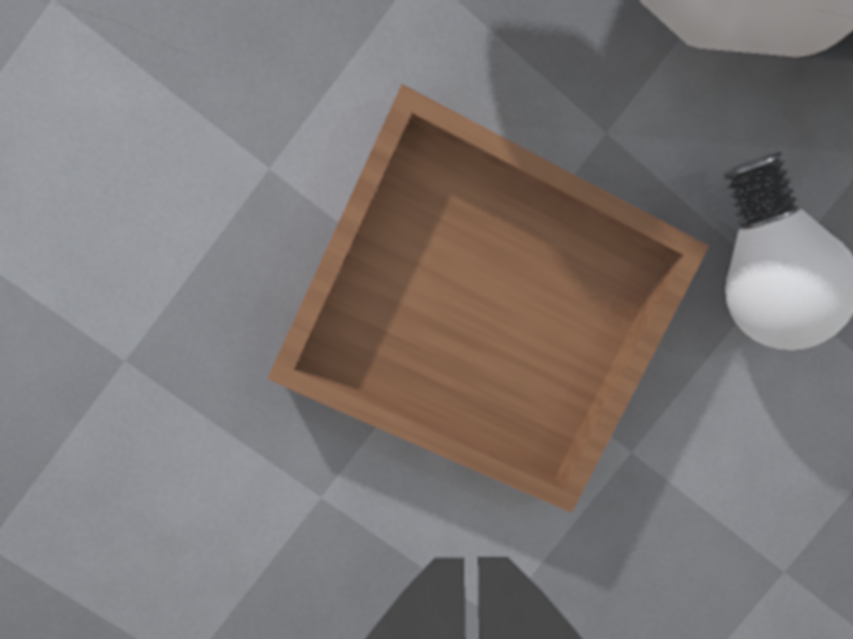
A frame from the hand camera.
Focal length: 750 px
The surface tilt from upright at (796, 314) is 59 degrees.
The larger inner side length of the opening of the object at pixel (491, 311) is 6.0cm.
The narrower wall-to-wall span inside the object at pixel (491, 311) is 5.4cm.
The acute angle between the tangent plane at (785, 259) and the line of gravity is 52 degrees.
